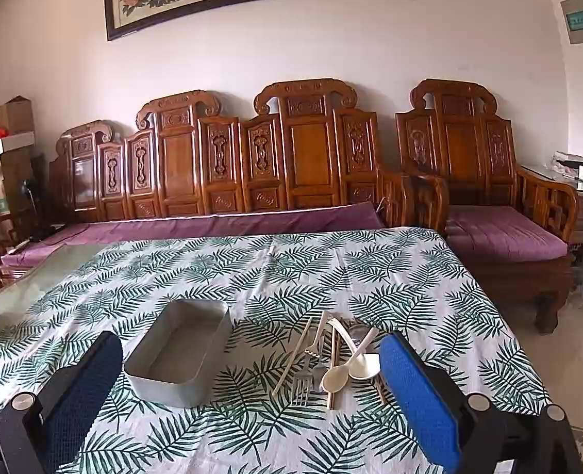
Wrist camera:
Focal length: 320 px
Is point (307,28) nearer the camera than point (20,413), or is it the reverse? point (20,413)
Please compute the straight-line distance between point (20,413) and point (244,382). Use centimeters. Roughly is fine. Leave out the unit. 42
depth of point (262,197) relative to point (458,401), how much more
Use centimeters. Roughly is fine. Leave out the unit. 153
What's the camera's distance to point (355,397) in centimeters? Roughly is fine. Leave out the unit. 40
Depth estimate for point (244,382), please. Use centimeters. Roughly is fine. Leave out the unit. 44
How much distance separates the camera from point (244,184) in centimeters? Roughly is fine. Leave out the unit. 160
